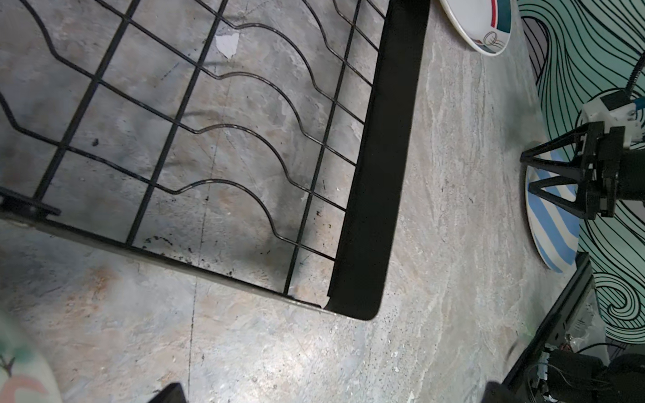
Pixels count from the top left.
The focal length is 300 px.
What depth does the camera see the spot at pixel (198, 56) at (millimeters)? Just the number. 198
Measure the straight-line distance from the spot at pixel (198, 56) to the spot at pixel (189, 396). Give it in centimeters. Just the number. 19.1
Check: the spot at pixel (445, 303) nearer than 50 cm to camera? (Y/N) Y
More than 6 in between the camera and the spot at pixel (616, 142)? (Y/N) Y
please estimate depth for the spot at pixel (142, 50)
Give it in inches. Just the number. 7.1
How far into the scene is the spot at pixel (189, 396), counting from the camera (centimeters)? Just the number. 17.4
